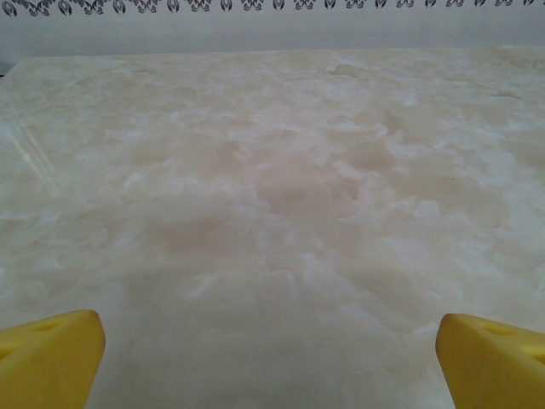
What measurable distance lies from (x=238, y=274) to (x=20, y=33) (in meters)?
0.407

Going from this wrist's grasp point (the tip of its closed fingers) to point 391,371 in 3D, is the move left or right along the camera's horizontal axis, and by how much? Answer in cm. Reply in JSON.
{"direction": "right", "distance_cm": 5.7}

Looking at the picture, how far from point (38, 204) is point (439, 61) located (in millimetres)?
413

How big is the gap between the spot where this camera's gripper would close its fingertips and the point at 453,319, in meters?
0.049

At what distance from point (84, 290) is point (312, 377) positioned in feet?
0.422

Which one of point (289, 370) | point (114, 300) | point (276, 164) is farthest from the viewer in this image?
point (276, 164)

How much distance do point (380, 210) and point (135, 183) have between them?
0.171 metres

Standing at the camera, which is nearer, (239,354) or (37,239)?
(239,354)

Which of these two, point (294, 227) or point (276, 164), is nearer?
point (294, 227)

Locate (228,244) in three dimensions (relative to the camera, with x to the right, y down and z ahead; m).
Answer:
(-0.023, 0.023, 0.203)

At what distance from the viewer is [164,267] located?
192mm

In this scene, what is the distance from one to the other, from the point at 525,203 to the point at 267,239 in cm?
17.8

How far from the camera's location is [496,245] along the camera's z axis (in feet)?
0.661

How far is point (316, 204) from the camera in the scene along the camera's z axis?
226mm

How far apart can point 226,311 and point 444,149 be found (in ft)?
0.692

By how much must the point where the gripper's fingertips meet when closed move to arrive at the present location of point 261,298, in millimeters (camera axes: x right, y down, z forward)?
(-3, 14, 85)

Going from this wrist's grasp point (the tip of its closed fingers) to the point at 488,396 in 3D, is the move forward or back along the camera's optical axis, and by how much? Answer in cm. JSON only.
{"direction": "back", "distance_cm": 2.0}

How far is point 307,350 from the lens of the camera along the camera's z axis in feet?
0.526

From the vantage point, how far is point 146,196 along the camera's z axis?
0.231 metres

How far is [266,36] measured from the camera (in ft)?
1.322

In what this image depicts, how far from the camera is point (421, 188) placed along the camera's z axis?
0.235m

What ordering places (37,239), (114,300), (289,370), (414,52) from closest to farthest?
(289,370), (114,300), (37,239), (414,52)

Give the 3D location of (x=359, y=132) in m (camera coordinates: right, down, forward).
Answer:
(0.078, -0.063, 0.281)

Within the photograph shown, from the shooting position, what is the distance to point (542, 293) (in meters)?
0.180

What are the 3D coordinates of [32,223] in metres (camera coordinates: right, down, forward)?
(-0.152, 0.011, 0.215)

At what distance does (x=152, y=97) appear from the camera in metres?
0.322

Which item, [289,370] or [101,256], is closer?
[289,370]
